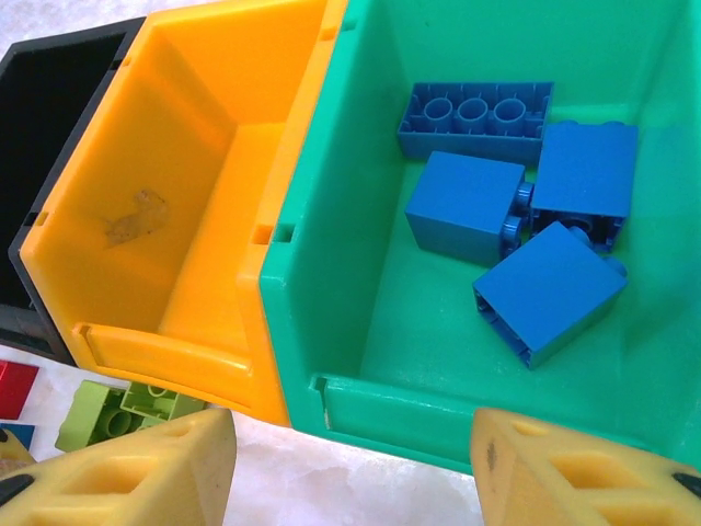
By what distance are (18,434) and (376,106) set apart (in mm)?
263

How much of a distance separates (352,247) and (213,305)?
0.322 feet

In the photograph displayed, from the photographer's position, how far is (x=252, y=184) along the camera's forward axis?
257 mm

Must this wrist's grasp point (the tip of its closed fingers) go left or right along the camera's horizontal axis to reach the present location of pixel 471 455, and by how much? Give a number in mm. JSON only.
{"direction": "right", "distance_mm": 26}

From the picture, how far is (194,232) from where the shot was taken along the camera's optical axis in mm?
255

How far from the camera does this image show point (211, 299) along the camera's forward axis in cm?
23.2

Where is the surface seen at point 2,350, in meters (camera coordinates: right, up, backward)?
(-0.230, -0.054, -0.281)

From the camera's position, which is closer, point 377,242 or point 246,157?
point 377,242

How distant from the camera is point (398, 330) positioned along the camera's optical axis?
0.19 metres

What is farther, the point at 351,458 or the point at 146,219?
the point at 146,219

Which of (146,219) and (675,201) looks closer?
(675,201)

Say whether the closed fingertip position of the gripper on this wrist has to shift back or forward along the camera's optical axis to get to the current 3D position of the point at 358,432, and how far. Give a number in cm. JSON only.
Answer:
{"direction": "forward", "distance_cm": 5.3}

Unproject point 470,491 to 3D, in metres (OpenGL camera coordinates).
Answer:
(0.045, -0.083, -0.159)

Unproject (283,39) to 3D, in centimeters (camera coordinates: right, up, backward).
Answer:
(-3.2, 10.8, -20.3)

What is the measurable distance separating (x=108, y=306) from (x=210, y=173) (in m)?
0.10

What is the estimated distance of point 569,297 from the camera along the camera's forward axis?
142 millimetres

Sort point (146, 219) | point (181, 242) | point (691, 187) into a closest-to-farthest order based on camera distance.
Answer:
1. point (691, 187)
2. point (146, 219)
3. point (181, 242)

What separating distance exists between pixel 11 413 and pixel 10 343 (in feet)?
0.17

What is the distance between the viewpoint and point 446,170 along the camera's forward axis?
17.6 cm

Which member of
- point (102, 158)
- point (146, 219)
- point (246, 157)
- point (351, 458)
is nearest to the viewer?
point (351, 458)

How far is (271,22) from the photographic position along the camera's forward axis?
19.6 centimetres

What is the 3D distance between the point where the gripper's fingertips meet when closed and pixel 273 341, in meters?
0.05

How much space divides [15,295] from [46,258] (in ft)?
0.33

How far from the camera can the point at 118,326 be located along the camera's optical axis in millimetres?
212

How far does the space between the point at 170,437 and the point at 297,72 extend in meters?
0.20

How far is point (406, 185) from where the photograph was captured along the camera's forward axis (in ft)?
0.71

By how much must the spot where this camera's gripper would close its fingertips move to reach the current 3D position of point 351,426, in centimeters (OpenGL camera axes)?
(-0.1, -1.9, -5.3)
